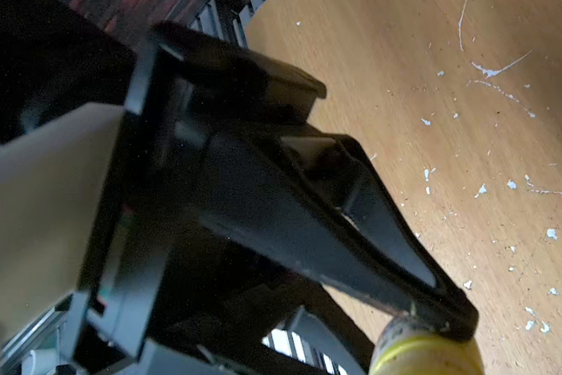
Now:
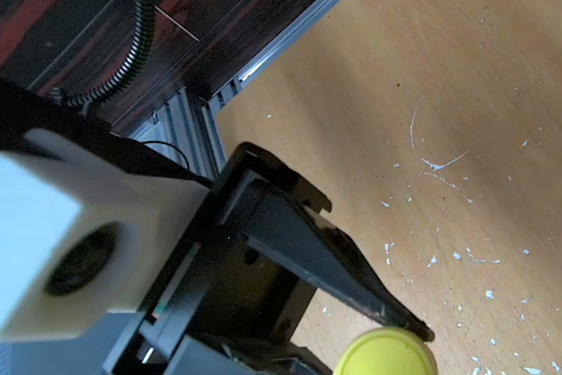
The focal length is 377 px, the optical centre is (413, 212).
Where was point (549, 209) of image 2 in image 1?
out of view
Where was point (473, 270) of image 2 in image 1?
[532, 203]
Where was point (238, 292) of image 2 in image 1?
moved
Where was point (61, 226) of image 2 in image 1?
out of view
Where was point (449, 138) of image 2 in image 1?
[509, 34]
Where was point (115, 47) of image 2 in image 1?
out of view
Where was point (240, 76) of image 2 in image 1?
out of view
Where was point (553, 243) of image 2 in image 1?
out of view
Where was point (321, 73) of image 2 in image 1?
out of view
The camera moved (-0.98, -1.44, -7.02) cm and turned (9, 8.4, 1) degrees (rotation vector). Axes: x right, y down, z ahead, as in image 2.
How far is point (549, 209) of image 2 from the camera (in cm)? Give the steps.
In image 1: out of view, so can't triangulate
Depth ≈ 36.5 cm
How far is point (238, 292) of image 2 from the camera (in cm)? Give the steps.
In image 1: it moved, so can't triangulate
Depth ≈ 15.3 cm
